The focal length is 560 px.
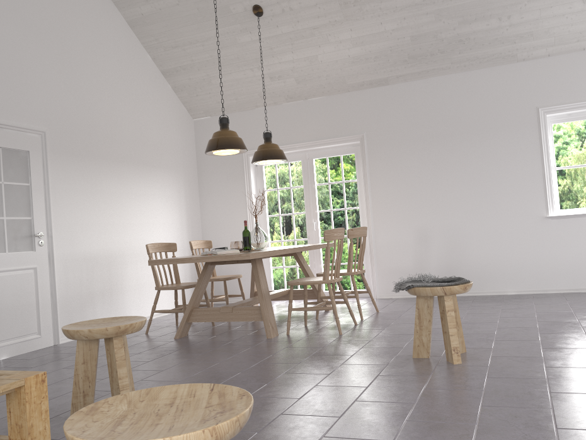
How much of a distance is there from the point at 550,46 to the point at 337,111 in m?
2.54

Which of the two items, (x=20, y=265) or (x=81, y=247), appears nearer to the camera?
(x=20, y=265)

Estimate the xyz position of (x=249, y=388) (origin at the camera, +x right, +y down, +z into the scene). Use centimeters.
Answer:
(-25, 97, 323)

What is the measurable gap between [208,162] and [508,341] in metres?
5.10

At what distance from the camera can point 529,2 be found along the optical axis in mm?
5762

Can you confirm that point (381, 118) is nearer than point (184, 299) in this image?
No

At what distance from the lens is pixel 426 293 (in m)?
3.48

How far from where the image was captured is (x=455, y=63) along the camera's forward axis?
257 inches

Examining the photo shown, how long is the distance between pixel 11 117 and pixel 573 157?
5907mm

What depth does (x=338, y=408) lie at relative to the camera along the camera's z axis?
274cm

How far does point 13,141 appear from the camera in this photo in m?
5.09

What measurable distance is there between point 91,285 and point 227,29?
332cm

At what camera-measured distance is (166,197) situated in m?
7.22

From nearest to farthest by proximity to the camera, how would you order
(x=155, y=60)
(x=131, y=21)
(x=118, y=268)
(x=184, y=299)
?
(x=184, y=299) → (x=118, y=268) → (x=131, y=21) → (x=155, y=60)

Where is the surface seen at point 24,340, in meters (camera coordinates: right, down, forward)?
(-2.41, 1.08, 5.01)

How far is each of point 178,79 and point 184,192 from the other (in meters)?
1.50

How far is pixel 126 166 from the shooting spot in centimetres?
654

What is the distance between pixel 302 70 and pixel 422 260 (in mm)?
2778

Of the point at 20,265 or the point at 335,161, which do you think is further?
the point at 335,161

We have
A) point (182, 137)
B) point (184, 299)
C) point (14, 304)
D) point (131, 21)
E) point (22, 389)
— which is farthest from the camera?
point (182, 137)

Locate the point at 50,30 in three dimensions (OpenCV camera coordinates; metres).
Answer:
(-2.44, -1.90, 5.61)

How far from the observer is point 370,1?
6036 mm

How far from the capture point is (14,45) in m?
5.19
